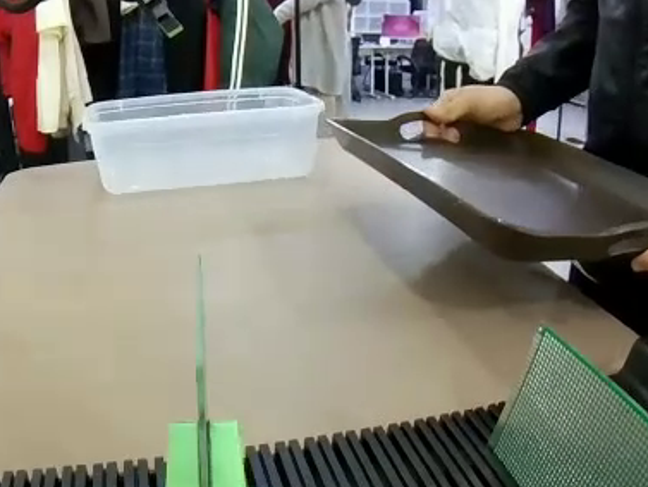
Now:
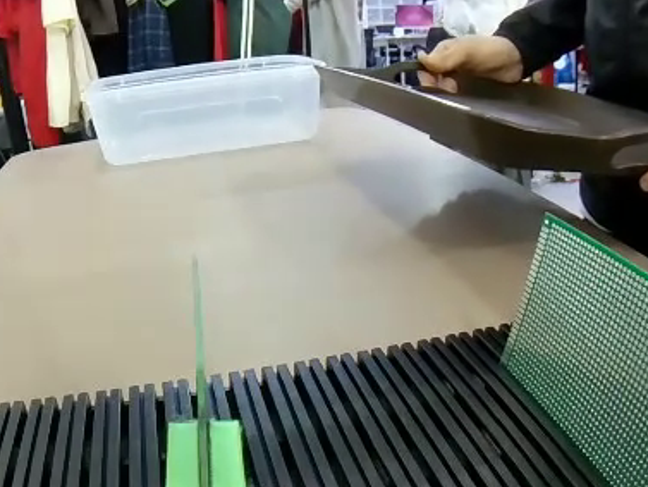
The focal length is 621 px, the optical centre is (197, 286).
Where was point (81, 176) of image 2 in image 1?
[79, 204]
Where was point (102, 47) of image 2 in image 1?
[93, 54]
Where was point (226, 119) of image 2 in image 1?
[224, 154]
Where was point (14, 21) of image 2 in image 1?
[7, 24]
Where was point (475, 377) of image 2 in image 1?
[465, 459]
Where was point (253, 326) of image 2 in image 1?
[261, 391]
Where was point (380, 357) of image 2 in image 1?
[381, 435]
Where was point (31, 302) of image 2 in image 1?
[45, 351]
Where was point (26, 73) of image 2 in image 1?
[17, 76]
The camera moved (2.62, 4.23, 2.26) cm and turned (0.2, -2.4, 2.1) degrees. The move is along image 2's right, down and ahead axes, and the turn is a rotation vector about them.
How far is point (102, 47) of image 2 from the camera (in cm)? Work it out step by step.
In image 1: (93, 54)
Lens distortion: too large to triangulate
Depth by eye ≈ 190.6 cm
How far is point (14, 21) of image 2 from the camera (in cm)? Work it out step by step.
In image 1: (7, 24)
Lens distortion: too large to triangulate
Depth by eye ≈ 193.7 cm
